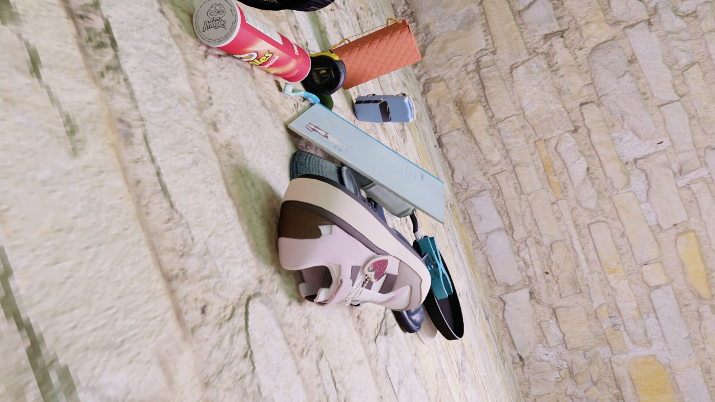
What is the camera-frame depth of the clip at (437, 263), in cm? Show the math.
Edge pixels: (425, 235), (446, 298)
Actual size across the line of sight ≈ 13.0 cm
Size in pixels = √((446 − 425)² + (298 − 235)²) = 66 px
Focal length ≈ 510 px
Depth = focal length × actual size ÷ size in pixels = 510 × 13.0 ÷ 66 = 100.5 cm
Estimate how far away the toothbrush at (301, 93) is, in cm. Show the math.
Edge pixels: (284, 86), (319, 103)
Actual size across the line of sight ≈ 5.9 cm
Size in pixels = √((319 − 284)² + (103 − 86)²) = 39 px
Depth = focal length × actual size ÷ size in pixels = 510 × 5.9 ÷ 39 = 77.2 cm
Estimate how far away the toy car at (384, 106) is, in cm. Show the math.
Edge pixels: (353, 108), (414, 108)
Actual size across the line of sight ≈ 12.9 cm
Size in pixels = 414 − 353 = 61 px
Depth = focal length × actual size ÷ size in pixels = 510 × 12.9 ÷ 61 = 107.9 cm
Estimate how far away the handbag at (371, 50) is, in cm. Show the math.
Edge pixels: (342, 86), (421, 55)
Actual size across the line of sight ≈ 16.9 cm
Size in pixels = √((421 − 342)² + (86 − 55)²) = 85 px
Depth = focal length × actual size ÷ size in pixels = 510 × 16.9 ÷ 85 = 101.4 cm
